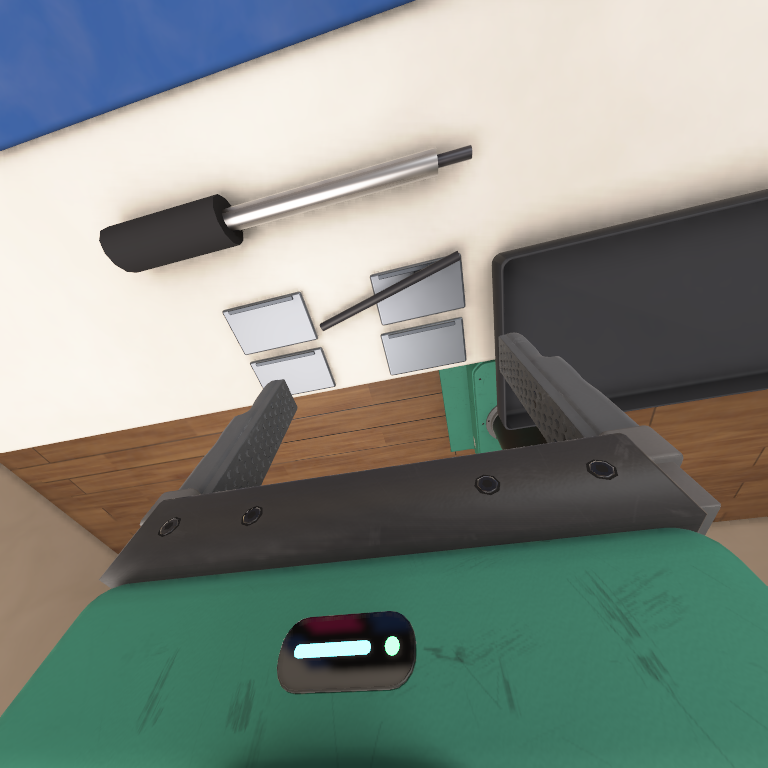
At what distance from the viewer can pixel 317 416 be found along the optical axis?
1362 mm

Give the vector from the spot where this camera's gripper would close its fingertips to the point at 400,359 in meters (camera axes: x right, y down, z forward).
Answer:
(0.018, -0.026, 0.215)

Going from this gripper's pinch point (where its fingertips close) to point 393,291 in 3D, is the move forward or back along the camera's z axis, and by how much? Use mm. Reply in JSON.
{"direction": "forward", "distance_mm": 160}

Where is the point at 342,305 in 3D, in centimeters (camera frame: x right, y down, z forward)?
(-4.9, -9.2, 33.9)

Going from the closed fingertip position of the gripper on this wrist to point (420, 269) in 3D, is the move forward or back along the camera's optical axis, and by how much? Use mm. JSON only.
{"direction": "forward", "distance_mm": 156}

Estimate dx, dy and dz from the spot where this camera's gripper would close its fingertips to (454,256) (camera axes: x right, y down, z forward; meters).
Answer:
(0.067, -0.123, 0.138)

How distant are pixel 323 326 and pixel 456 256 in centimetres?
16.3

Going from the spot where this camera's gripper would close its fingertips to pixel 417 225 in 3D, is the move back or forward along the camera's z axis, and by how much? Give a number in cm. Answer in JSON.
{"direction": "forward", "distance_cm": 14.2}

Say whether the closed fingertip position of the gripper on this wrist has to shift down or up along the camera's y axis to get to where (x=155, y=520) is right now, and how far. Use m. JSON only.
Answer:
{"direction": "down", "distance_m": 0.038}

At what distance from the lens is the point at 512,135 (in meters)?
0.257

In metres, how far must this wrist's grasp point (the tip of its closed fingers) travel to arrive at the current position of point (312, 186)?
0.212

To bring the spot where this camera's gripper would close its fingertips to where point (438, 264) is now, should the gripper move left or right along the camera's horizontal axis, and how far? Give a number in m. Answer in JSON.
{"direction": "right", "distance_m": 0.052}

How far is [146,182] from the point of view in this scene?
0.919ft

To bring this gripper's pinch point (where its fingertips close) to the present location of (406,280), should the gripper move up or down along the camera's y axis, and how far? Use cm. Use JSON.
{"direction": "up", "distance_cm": 10.4}

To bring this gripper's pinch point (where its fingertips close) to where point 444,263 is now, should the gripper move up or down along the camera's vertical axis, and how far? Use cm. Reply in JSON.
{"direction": "up", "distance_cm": 11.7}

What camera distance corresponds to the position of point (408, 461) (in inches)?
59.28

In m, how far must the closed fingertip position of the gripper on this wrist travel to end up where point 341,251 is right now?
0.213

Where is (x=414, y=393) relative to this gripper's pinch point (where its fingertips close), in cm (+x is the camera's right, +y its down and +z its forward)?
(13.2, 4.7, 113.2)
